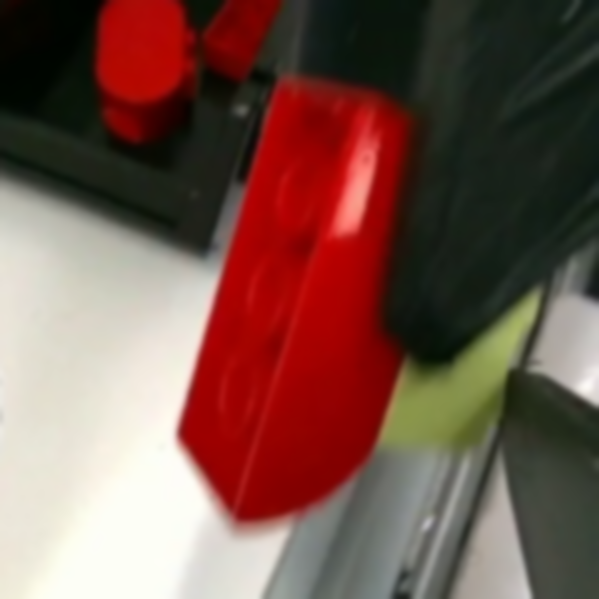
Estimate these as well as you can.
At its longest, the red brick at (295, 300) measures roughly 6 cm.
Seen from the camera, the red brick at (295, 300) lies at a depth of 13 cm.
